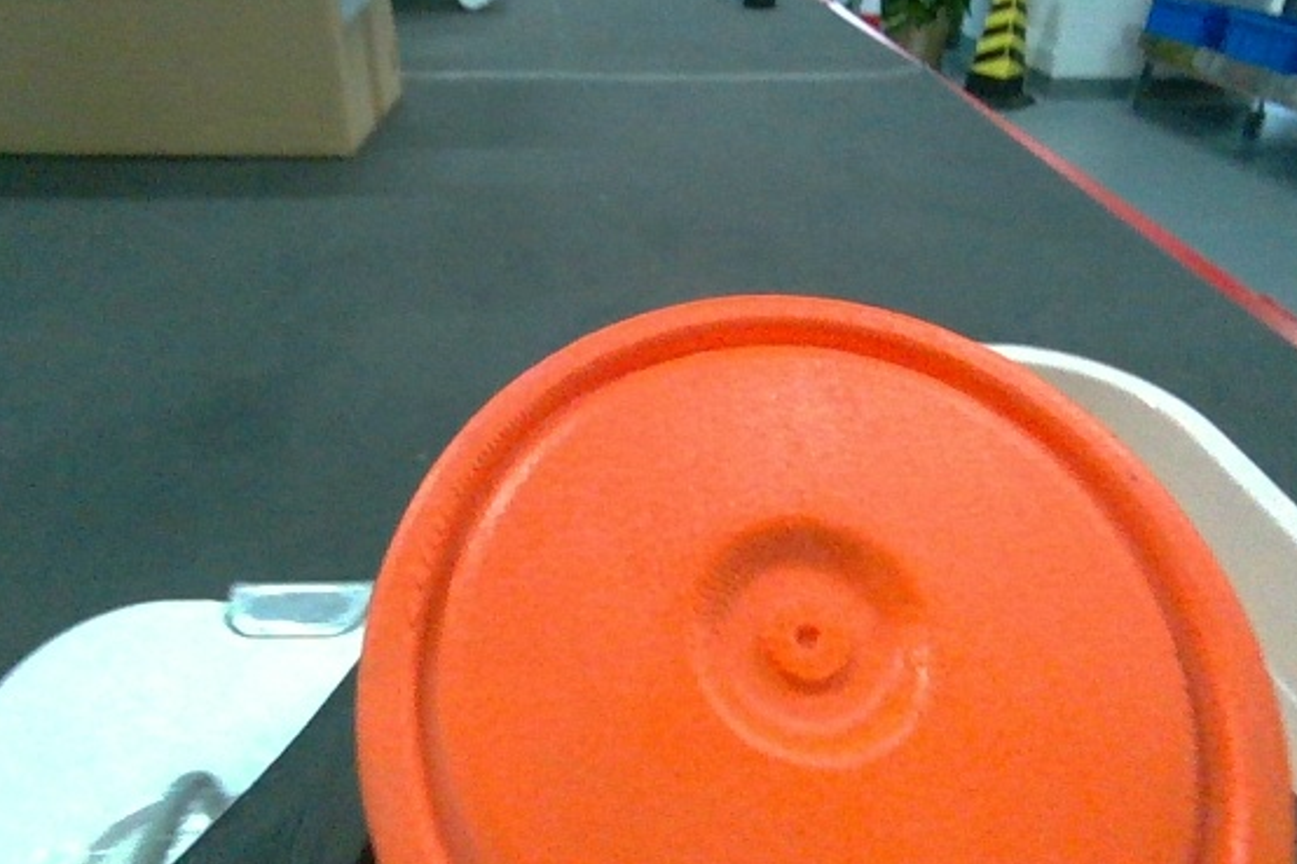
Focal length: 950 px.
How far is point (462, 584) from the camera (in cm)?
6.7
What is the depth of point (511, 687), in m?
0.07
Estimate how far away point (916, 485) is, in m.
0.07
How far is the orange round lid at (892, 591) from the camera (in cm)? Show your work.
Physical span: about 5.8 cm
Opposite edges: (375, 591), (1230, 591)
Apparent span = 1230 - 375 = 855 px
Depth = focal length * physical span / apparent span = 950 * 5.8 / 855 = 6.4 cm
